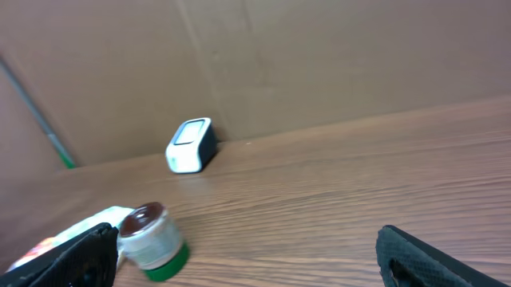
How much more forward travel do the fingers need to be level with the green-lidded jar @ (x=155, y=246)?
16.1 centimetres or so.
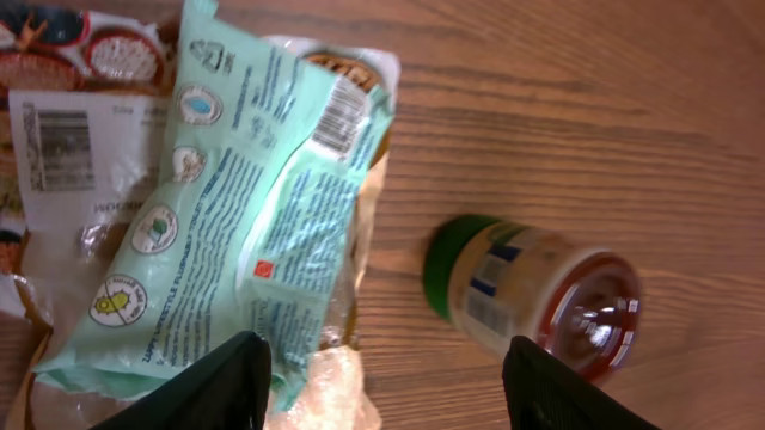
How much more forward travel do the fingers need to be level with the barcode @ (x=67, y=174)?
3.6 centimetres or so.
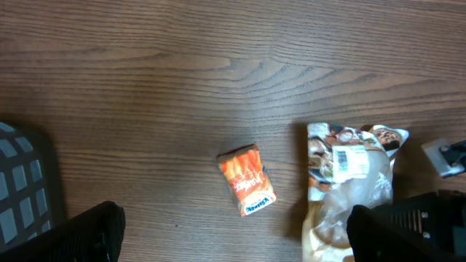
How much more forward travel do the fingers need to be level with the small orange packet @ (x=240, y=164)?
16.0 centimetres or so.
